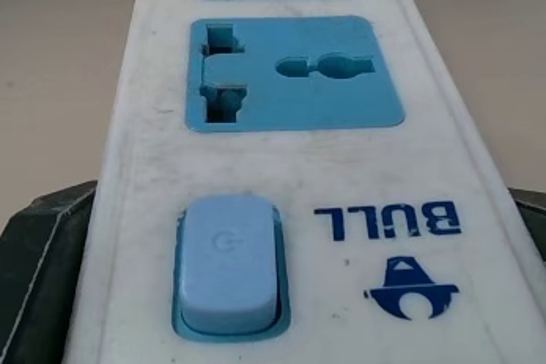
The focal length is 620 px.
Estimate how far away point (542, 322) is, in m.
0.064
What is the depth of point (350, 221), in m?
0.074
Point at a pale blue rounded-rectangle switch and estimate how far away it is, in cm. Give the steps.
Position in the image: (227, 265)
Opposite edges: (229, 194), (229, 338)
Size in the image = 338 - 194 = 144 px
Actual size ≈ 1.7 cm
Depth = focal length · actual size / size in the image = 620 · 1.7 / 144 = 7.3 cm
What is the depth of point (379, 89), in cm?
9.6
